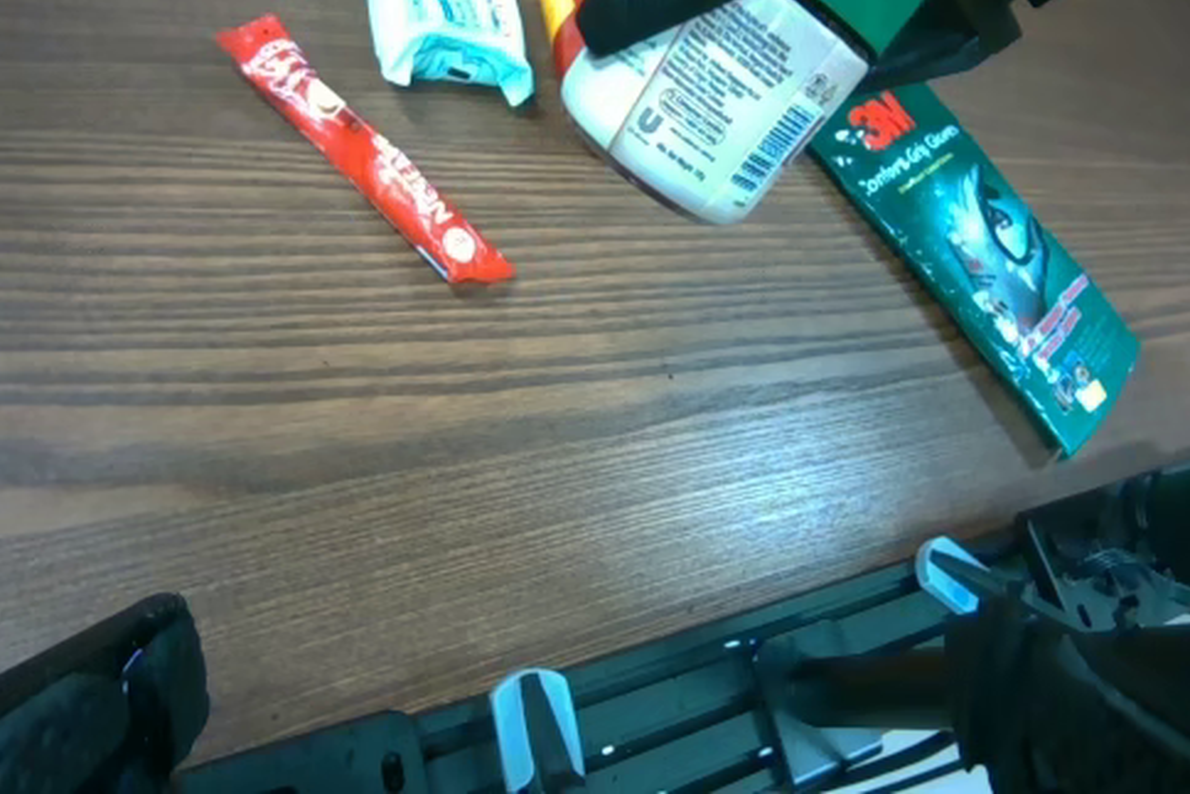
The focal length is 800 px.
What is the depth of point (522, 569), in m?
0.305
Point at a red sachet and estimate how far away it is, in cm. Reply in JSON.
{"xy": [374, 165], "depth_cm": 33.0}
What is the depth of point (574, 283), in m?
0.364
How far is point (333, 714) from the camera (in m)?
0.261
